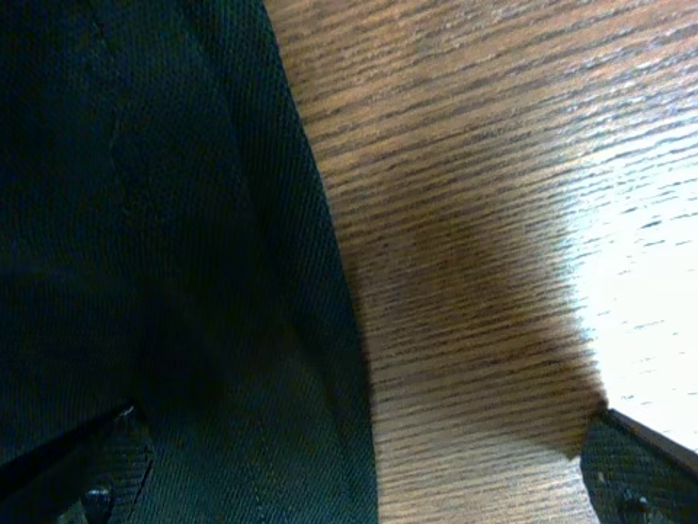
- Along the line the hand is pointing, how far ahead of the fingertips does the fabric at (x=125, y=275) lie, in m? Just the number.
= 0.01
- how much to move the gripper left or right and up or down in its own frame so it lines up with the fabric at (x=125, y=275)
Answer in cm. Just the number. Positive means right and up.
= -5, 3
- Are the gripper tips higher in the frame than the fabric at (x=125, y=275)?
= no
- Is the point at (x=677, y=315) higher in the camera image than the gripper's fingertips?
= yes
